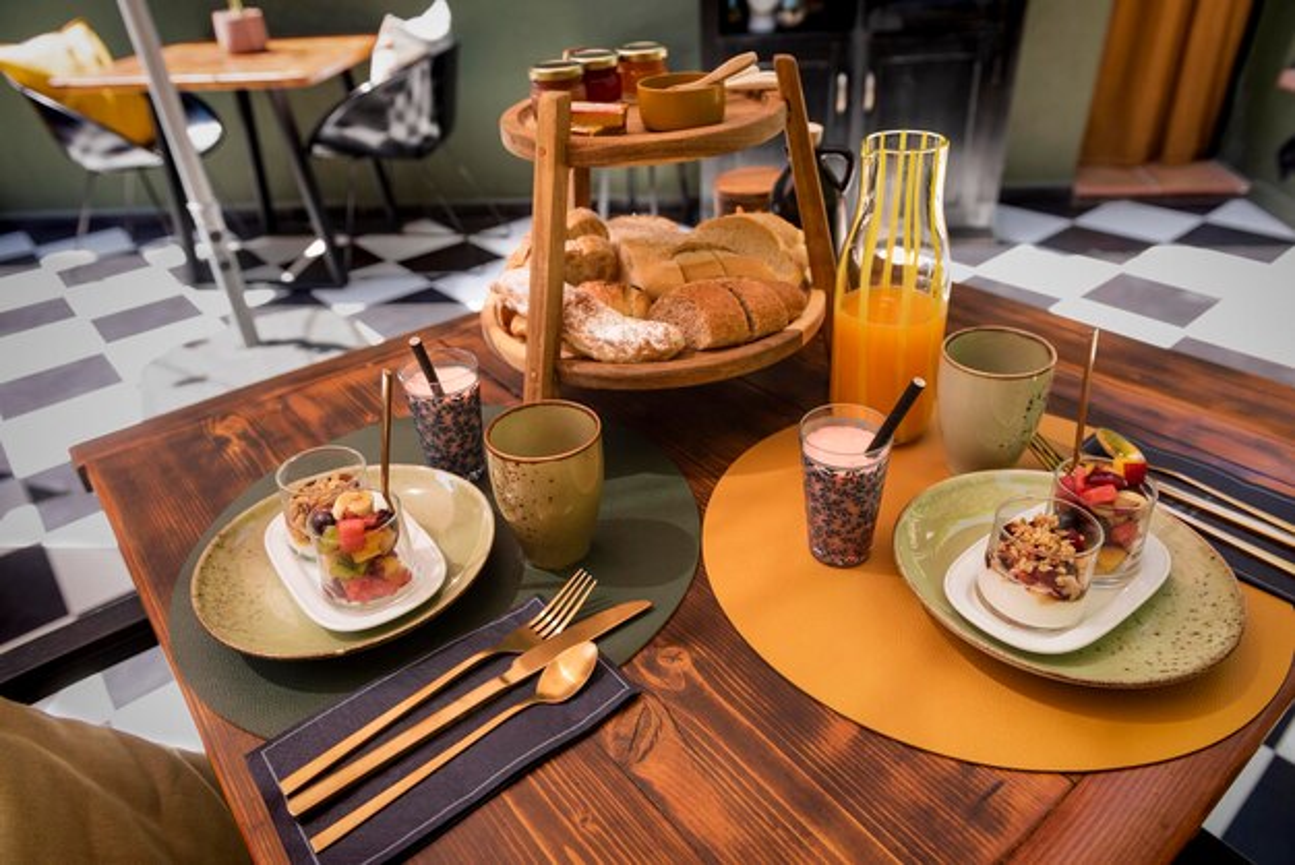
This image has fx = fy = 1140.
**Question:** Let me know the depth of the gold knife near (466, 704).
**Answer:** 689 mm

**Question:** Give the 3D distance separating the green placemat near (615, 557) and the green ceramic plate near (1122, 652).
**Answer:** 338 mm

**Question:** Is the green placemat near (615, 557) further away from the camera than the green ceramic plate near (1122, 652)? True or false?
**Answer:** True

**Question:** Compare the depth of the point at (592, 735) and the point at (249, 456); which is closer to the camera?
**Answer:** The point at (592, 735)

